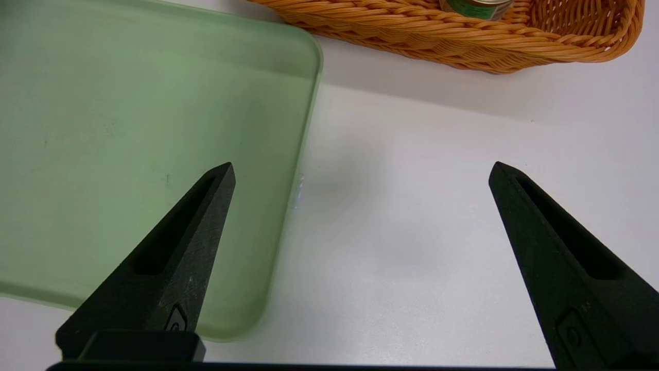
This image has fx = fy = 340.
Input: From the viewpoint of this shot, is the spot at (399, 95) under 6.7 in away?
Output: no
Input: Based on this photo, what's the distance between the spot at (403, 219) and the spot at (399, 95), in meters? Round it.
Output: 0.11 m
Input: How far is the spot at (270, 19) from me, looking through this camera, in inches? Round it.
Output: 12 in
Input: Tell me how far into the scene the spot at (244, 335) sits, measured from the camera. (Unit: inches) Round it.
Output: 10 in
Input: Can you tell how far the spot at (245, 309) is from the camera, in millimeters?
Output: 264 mm
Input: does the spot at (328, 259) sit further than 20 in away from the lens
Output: no
